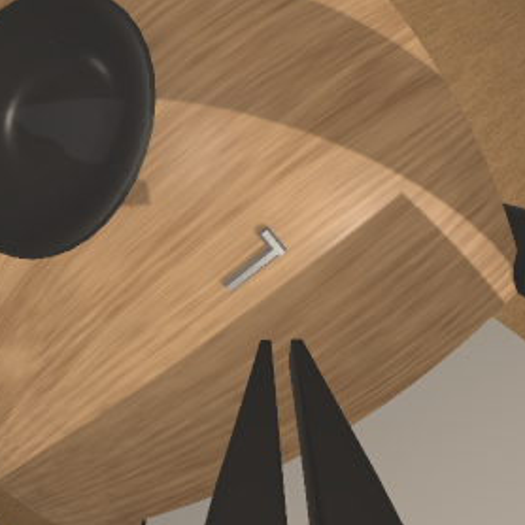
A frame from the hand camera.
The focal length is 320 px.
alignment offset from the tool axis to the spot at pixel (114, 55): Left 9 cm; up 11 cm.
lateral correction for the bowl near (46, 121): Left.
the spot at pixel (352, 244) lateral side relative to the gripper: Right.
